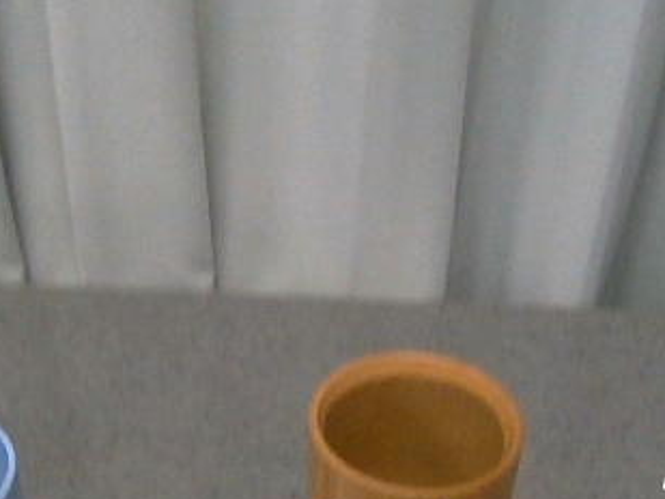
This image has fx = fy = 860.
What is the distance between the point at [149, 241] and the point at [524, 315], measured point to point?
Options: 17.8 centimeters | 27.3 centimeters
27.3 centimeters
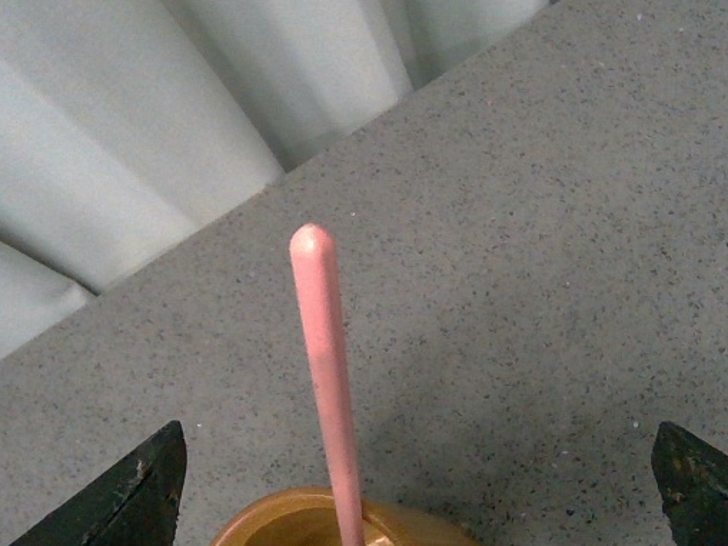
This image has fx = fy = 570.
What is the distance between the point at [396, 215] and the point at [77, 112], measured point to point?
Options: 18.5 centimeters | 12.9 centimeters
18.5 centimeters
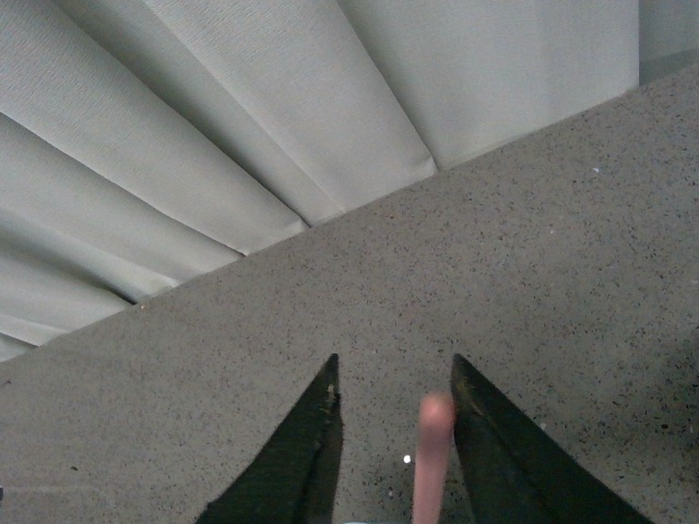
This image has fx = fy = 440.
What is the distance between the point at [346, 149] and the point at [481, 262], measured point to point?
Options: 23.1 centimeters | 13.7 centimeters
13.7 centimeters
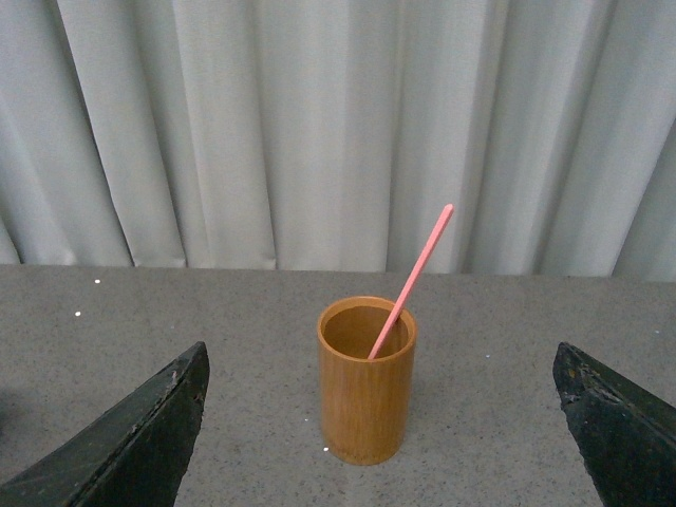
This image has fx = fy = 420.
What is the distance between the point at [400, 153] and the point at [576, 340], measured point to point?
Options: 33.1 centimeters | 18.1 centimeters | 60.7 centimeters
33.1 centimeters
